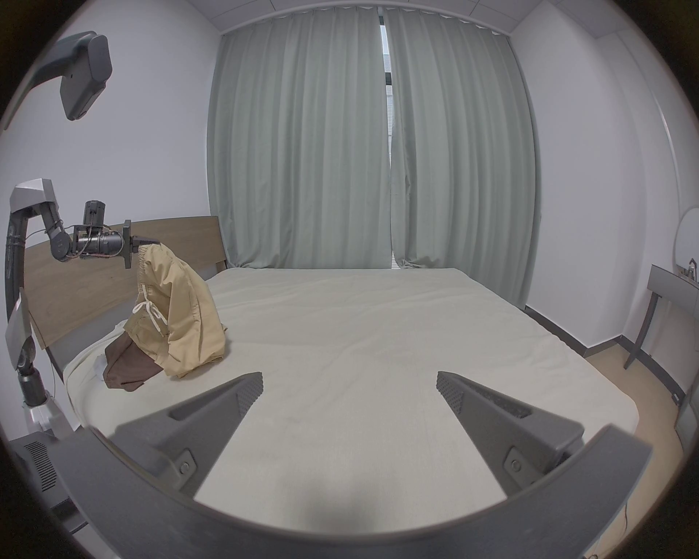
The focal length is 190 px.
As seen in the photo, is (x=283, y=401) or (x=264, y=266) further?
(x=264, y=266)

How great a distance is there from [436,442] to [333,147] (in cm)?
159.8

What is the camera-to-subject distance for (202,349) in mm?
436

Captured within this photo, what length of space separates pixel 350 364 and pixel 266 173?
149.4cm

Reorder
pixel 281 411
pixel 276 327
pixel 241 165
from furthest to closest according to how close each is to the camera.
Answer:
pixel 241 165 → pixel 276 327 → pixel 281 411

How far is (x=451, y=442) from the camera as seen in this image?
0.250 m

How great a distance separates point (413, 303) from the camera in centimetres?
83.1

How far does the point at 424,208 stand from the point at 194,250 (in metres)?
1.725

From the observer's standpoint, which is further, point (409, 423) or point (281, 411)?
point (281, 411)

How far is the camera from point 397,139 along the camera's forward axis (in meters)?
1.141

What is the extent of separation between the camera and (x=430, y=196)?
124.1 centimetres

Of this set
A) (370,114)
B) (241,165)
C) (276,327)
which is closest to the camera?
(276,327)

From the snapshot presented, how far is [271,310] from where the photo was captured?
79.0 centimetres

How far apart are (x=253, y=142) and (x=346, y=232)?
3.484ft

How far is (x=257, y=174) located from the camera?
128.1cm

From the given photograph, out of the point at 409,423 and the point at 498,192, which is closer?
the point at 409,423

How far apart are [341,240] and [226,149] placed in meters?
1.261

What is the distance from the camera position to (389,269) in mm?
1418

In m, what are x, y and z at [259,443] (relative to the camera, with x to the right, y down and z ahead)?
(-0.169, 0.307, 0.263)

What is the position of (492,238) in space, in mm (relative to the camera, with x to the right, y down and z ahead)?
(1153, -335, 1279)

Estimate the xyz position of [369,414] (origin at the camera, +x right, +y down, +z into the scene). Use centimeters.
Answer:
(4.1, 27.3, 33.3)

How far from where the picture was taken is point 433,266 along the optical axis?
1429 millimetres

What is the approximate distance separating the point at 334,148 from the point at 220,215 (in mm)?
1079
